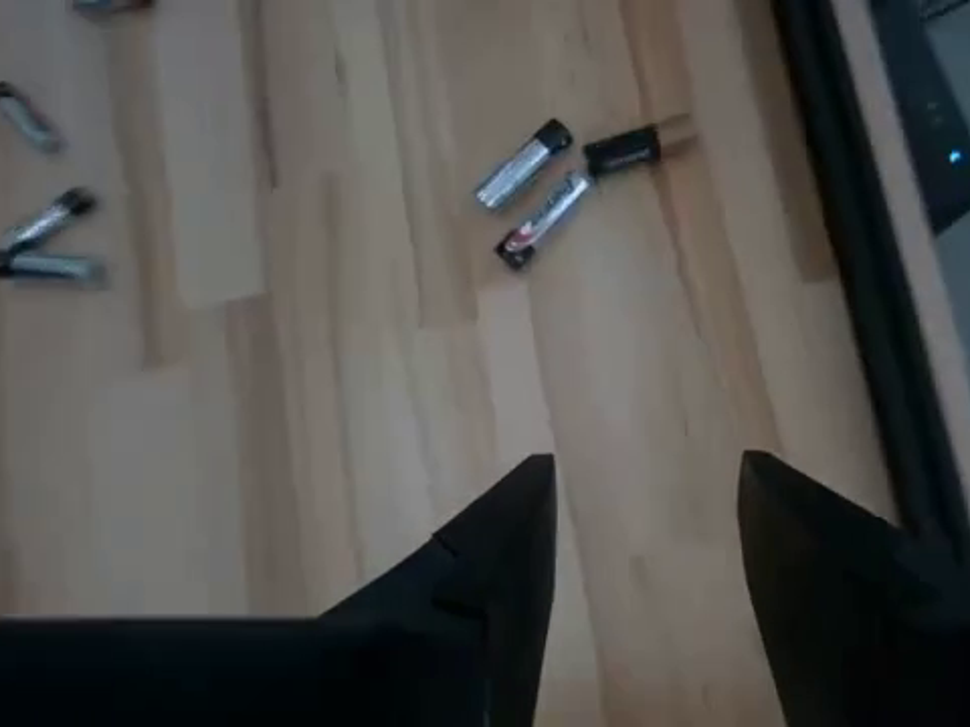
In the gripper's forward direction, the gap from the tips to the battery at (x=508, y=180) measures 8.0 inches.
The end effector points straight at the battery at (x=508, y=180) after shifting 1.5 inches to the left and 1.2 inches up.
